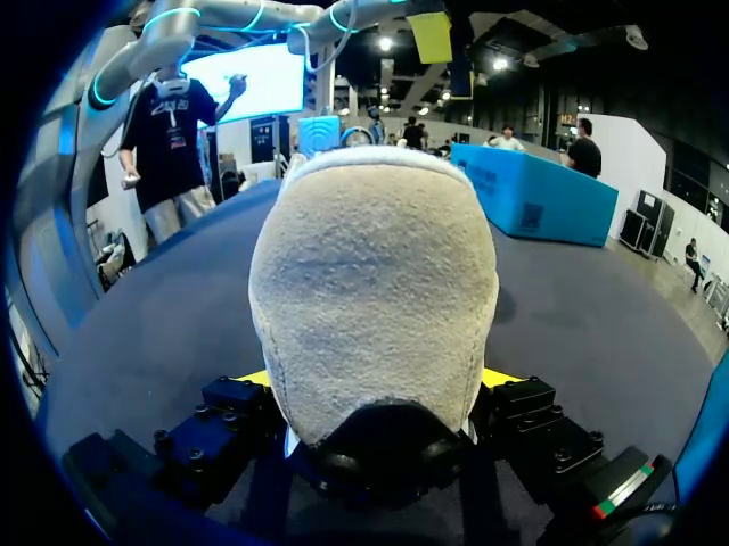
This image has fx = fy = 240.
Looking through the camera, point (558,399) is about 11.3 centimetres away.
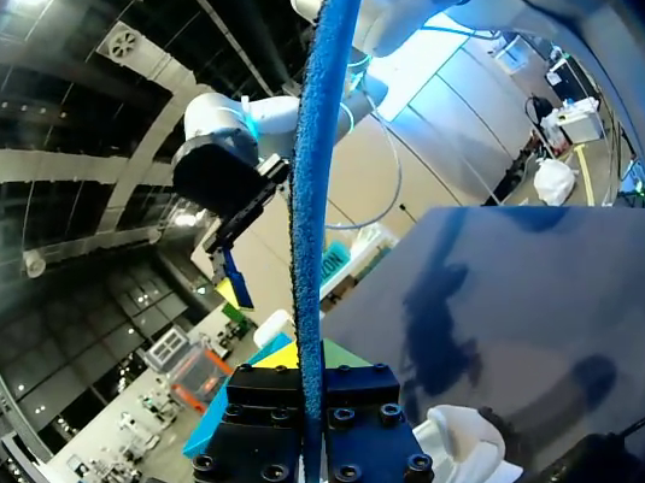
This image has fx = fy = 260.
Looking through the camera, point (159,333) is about 638.3 centimetres away.
